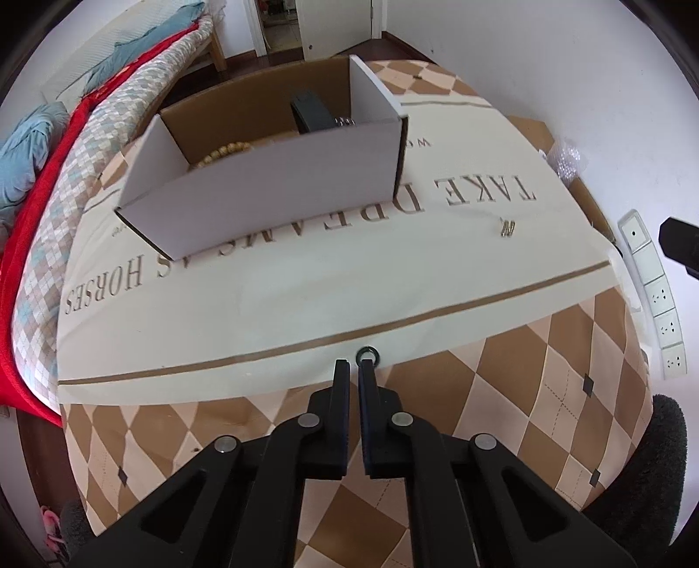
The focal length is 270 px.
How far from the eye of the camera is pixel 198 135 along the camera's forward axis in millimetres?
185

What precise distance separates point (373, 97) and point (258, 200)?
0.340 feet

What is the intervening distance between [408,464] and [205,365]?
0.447 ft

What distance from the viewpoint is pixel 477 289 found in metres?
0.158

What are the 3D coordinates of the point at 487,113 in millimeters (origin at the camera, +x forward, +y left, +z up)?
(230, -159, 214)

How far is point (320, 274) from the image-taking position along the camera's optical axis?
164 mm

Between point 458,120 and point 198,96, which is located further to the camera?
point 458,120

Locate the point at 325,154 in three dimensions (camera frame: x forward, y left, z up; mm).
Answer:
(129, 14, 76)

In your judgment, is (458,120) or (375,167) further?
(458,120)

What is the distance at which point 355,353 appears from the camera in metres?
0.147

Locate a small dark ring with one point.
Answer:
(368, 354)

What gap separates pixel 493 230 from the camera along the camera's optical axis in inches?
6.80

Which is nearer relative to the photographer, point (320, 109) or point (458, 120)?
point (320, 109)

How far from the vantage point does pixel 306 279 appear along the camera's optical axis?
0.536 ft

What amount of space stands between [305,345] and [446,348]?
0.268 ft

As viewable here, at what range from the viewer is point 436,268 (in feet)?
0.536

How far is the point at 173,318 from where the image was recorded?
6.20 inches

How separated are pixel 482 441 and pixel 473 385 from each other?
0.278 feet

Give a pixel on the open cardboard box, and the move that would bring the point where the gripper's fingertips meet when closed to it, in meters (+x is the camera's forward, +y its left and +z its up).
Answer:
[280,174], offset (0.003, 0.039, 0.102)
